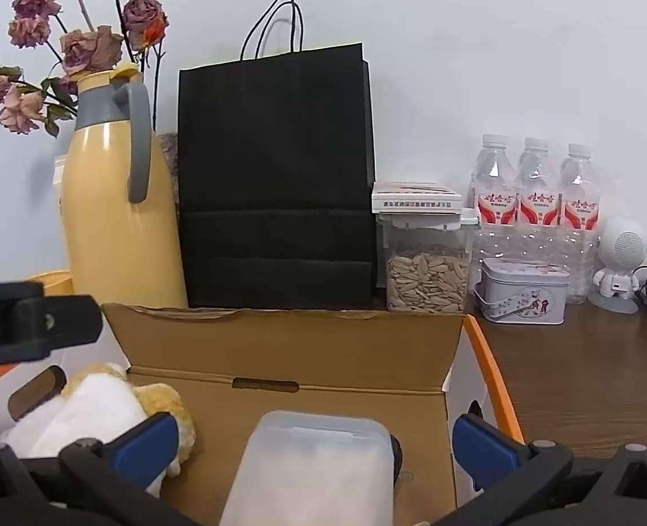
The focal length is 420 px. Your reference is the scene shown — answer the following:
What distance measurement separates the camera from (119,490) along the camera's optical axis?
0.204ft

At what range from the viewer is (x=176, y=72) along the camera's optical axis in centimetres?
60.6

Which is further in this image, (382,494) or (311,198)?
(311,198)

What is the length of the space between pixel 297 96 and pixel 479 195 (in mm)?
262

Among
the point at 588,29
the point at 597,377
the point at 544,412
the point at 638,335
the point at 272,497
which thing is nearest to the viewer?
the point at 272,497

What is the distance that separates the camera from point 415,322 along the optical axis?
0.31 metres

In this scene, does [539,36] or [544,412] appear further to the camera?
[539,36]

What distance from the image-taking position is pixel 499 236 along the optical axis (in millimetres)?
525

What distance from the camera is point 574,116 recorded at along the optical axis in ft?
1.68

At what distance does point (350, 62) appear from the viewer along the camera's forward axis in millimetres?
450

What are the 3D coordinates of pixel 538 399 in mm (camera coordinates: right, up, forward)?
(180, -109, 307)

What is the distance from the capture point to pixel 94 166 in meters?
0.40

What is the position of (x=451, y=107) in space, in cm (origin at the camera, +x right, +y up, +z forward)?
(17.8, 22.2, 55.0)

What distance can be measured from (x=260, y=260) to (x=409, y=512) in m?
0.38

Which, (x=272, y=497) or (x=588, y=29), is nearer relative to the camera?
(x=272, y=497)

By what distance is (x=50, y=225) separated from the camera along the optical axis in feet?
2.39

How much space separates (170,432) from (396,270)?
0.40 metres

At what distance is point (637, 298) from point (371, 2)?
22.83 inches

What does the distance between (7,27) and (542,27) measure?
1043 mm

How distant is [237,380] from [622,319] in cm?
49.4

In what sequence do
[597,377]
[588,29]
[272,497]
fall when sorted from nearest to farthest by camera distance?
[272,497]
[597,377]
[588,29]

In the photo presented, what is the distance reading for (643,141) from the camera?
49.1cm

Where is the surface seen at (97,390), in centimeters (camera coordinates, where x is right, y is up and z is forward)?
(-13.2, -7.0, 21.3)
